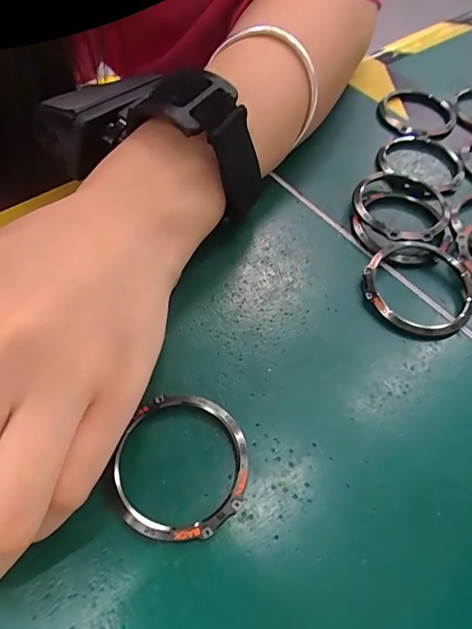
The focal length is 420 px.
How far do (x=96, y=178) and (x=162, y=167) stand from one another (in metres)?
0.026

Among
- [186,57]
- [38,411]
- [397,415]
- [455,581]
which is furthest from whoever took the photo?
[186,57]

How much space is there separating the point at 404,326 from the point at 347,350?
0.027 metres

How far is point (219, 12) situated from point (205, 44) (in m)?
0.017

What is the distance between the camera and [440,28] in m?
0.316

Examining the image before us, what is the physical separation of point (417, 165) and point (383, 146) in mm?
22

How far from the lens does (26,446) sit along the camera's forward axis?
0.103m

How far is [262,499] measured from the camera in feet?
0.472

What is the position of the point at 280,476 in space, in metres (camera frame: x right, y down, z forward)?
(0.015, 0.056, 0.144)

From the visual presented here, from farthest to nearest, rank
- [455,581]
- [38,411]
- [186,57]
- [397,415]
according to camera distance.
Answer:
[186,57] > [397,415] > [455,581] > [38,411]

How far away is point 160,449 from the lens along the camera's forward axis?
145mm

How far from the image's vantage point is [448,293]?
0.636 ft

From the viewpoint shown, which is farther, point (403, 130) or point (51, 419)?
point (403, 130)

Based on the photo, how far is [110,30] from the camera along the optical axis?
0.270m

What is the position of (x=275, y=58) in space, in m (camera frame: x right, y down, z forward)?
(0.019, -0.126, 0.207)

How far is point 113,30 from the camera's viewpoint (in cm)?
26.9

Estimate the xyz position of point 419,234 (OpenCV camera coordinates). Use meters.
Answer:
(0.087, -0.038, 0.200)

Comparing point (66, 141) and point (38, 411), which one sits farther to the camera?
point (66, 141)

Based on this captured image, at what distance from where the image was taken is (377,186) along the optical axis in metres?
0.228

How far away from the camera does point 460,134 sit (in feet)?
0.839

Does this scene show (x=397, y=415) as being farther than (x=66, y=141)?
No

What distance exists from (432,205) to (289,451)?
0.151 m

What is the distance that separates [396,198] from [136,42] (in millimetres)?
191
